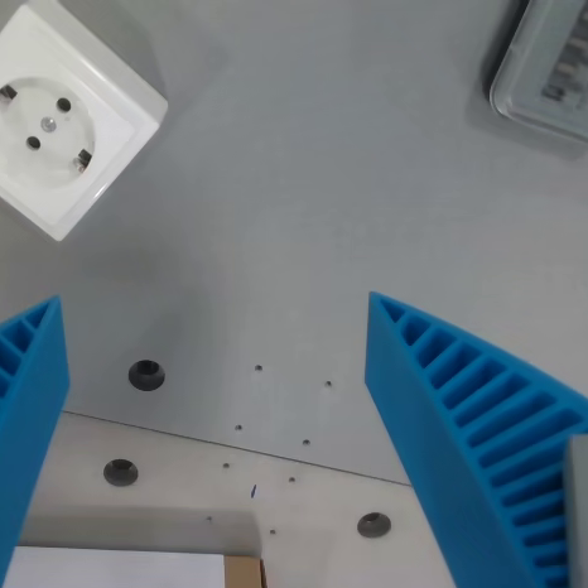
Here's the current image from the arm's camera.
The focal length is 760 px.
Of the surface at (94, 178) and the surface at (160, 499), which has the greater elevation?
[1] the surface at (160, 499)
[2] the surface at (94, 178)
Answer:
[2] the surface at (94, 178)
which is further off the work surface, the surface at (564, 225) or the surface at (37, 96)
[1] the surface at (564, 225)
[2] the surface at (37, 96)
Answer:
[2] the surface at (37, 96)
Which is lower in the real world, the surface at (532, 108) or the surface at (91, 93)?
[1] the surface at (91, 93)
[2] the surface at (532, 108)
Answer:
[2] the surface at (532, 108)
